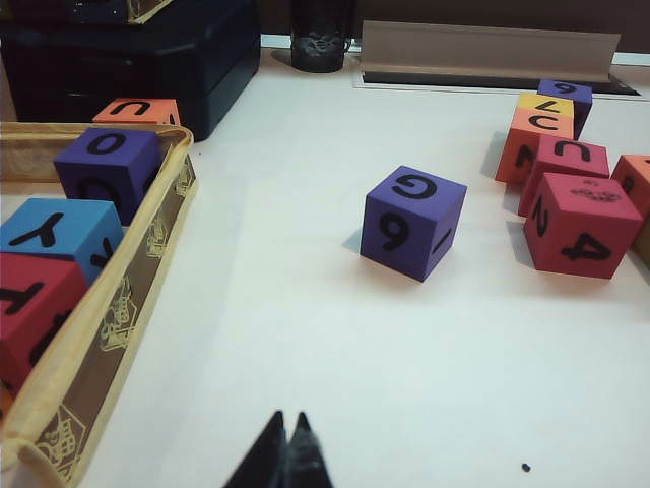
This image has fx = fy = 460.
How far is the fabric bin at (122, 306) from me, looking through this camera? Measure in cm. Just the number.
24
I'm trying to figure out if the surface at (29, 281) or the surface at (529, 319) is closer to the camera. Which?
surface at (29, 281)
What distance separates the surface at (104, 226) from the camera? Measure in cm. Just the number.
26
Tell me how far it is between the surface at (585, 389) and the fabric bin at (122, 306). Measure in cm. Just the number.
25
